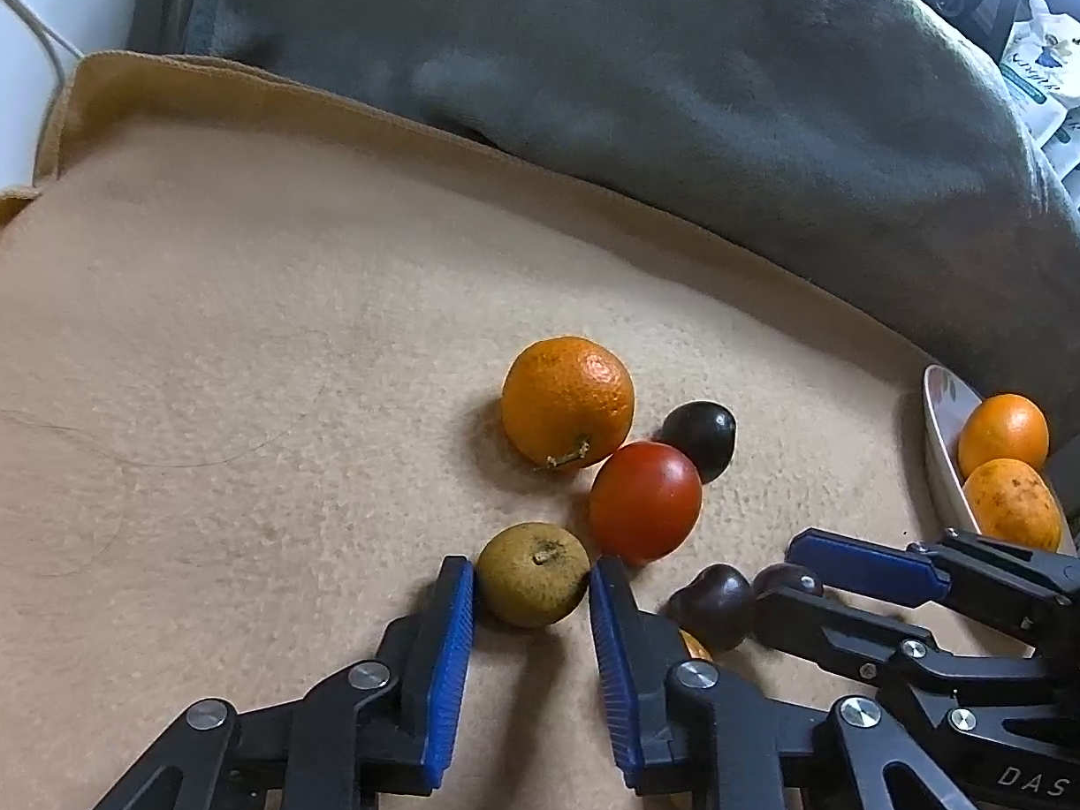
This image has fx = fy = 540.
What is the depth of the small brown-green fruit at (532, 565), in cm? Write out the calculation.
Real span ≈ 2.5 cm
Edge pixels: (532, 522), (532, 630)
Span in pixels = 630 - 522 = 108 px
Depth = focal length * real span / span in pixels = 540 * 2.5 / 108 = 12.5 cm
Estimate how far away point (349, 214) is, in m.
0.177
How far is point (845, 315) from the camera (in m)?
0.267
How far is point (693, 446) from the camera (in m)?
0.162
